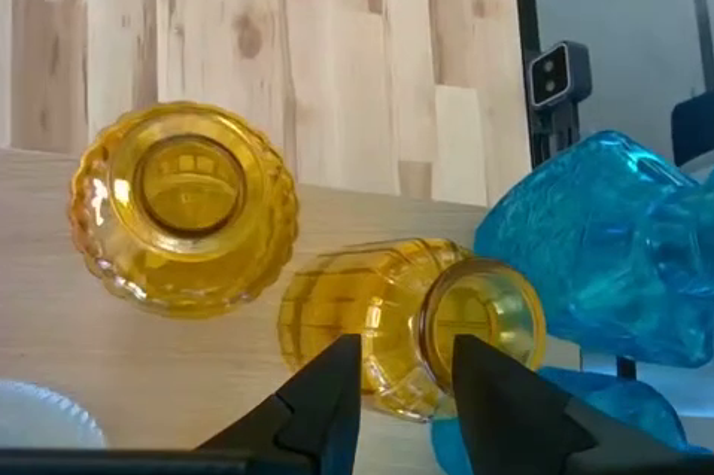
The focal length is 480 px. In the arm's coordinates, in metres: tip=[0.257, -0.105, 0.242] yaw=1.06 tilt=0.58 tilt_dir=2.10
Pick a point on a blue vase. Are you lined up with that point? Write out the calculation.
Blue vase: pixel (643, 244)
Spot straight below the gripper: (408, 355)
Offset right in the picture: about 0.084 m
Offset up in the picture: about 0.033 m
Picture right, in the arm's axes = (cos(yaw), sin(yaw)) = (cos(1.06), sin(1.06)) = (0.489, 0.872)
Picture up, in the arm's axes = (-sin(yaw), cos(yaw)) = (-0.872, 0.489)
Move = offset right * picture right + offset up * picture up = 0.084 * (0.489, 0.872) + 0.033 * (-0.872, 0.489) = (0.012, 0.089) m
Target = tip + move = (0.257, -0.105) + (0.012, 0.089) = (0.269, -0.016) m
Distance to move = sqrt(0.012^2 + 0.089^2) = 0.090 m
Lined up (within 0.02 m)? 0.090 >= 0.02, so no
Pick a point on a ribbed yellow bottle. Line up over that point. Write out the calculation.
Ribbed yellow bottle: pixel (403, 331)
Spot straight below the gripper: (408, 355)
Offset right in the picture: about -0.001 m
Offset up in the picture: about 0.005 m
Picture right, in the arm's axes = (cos(yaw), sin(yaw)) = (cos(1.06), sin(1.06)) = (0.489, 0.872)
Picture up, in the arm's axes = (-sin(yaw), cos(yaw)) = (-0.872, 0.489)
Move = offset right * picture right + offset up * picture up = -0.001 * (0.489, 0.872) + 0.005 * (-0.872, 0.489) = (-0.005, 0.002) m
Target = tip + move = (0.257, -0.105) + (-0.005, 0.002) = (0.252, -0.103) m
Distance to move = sqrt((-0.005)^2 + 0.002^2) = 0.005 m
Already lined up (within 0.02 m)? 0.005 < 0.02, so yes
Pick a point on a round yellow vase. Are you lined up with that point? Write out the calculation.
Round yellow vase: pixel (182, 207)
Spot straight below the gripper: (408, 355)
Offset right in the picture: about -0.051 m
Offset up in the picture: about 0.033 m
Picture right, in the arm's axes = (cos(yaw), sin(yaw)) = (cos(1.06), sin(1.06)) = (0.489, 0.872)
Picture up, in the arm's axes = (-sin(yaw), cos(yaw)) = (-0.872, 0.489)
Move = offset right * picture right + offset up * picture up = -0.051 * (0.489, 0.872) + 0.033 * (-0.872, 0.489) = (-0.054, -0.028) m
Target = tip + move = (0.257, -0.105) + (-0.054, -0.028) = (0.203, -0.133) m
Distance to move = sqrt((-0.054)^2 + (-0.028)^2) = 0.061 m
Lined up (within 0.02 m)? 0.061 >= 0.02, so no
